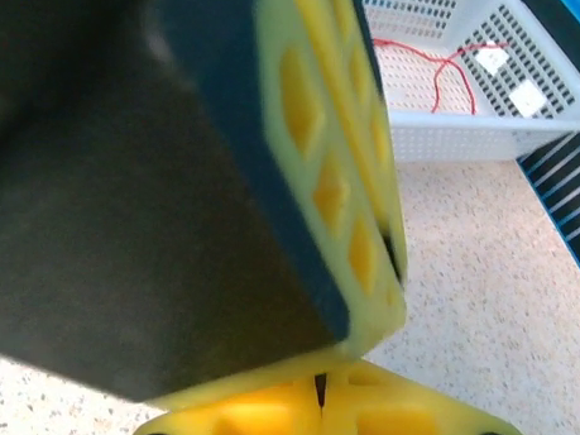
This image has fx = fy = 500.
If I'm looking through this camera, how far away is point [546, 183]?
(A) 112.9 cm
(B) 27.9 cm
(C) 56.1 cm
(C) 56.1 cm
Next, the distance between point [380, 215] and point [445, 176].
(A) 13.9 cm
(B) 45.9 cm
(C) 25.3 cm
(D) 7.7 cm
(B) 45.9 cm
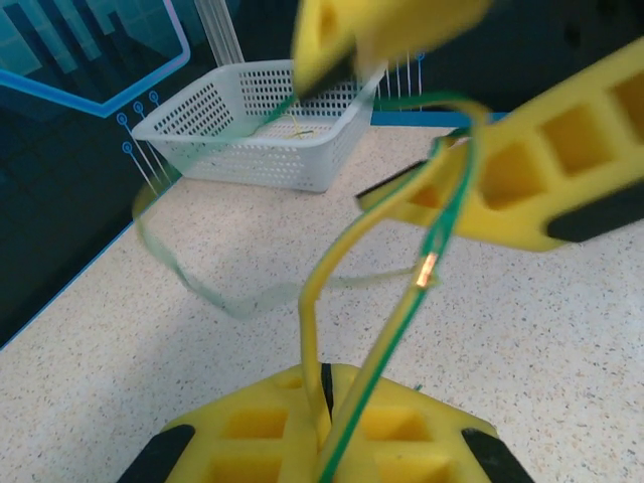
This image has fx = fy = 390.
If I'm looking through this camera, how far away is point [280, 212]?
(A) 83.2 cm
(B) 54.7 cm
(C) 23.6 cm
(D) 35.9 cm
(B) 54.7 cm
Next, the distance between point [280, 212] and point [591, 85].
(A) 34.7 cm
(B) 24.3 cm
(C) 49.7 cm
(C) 49.7 cm
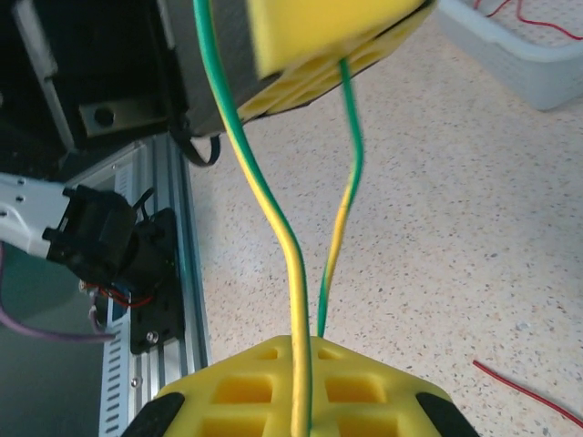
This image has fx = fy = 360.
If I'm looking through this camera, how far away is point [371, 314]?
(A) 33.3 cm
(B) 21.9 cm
(A) 33.3 cm
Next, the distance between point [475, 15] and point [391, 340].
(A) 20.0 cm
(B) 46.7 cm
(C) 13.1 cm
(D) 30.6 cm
(D) 30.6 cm
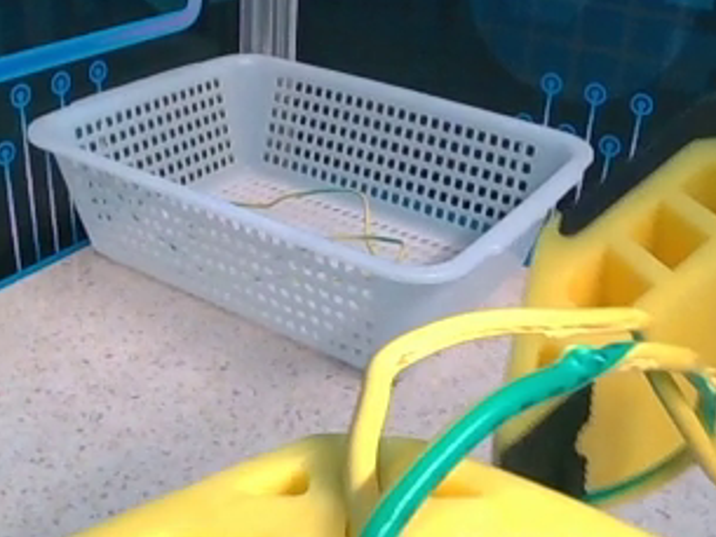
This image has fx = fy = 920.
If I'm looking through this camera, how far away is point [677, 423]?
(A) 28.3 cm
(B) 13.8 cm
(B) 13.8 cm
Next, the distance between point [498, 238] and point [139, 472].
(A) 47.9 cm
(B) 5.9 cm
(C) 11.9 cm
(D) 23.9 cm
(D) 23.9 cm
